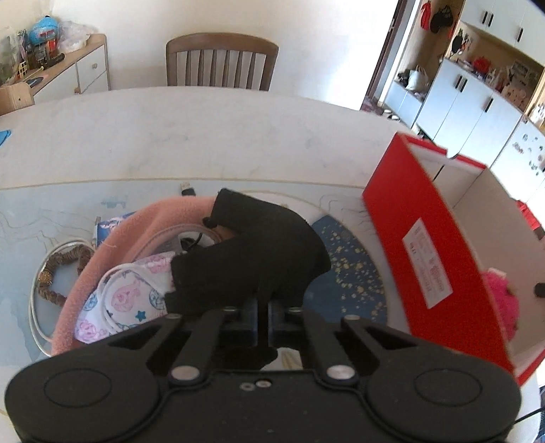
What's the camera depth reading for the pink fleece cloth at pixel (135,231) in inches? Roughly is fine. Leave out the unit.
7
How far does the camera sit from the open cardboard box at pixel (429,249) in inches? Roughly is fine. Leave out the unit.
8
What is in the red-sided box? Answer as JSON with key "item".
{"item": "something bright pink"}
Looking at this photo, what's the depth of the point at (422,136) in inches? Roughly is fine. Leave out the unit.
89
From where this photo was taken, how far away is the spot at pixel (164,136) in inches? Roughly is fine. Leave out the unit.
14
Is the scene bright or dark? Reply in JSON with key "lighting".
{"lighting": "bright"}
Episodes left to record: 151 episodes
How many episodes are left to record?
151 episodes
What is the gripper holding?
Apparently a black cloth
